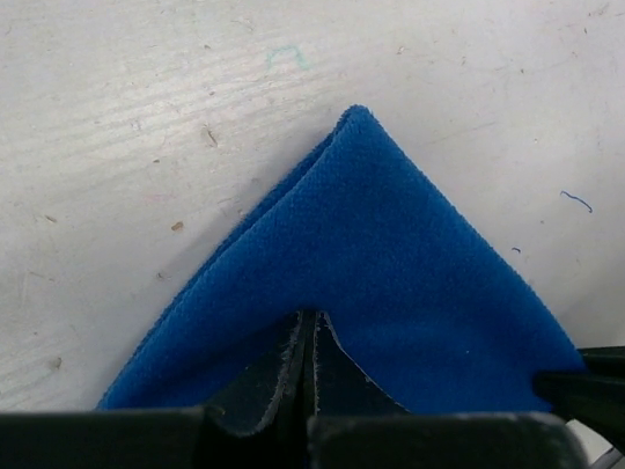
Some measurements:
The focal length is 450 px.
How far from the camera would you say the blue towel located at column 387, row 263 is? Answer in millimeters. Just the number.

154

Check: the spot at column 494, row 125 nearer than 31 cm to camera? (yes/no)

yes

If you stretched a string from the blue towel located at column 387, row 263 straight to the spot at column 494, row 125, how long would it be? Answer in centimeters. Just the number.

8.1

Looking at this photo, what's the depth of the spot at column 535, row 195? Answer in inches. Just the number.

7.7

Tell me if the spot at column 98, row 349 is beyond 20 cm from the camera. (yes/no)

no

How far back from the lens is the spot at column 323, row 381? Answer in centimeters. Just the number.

8.6

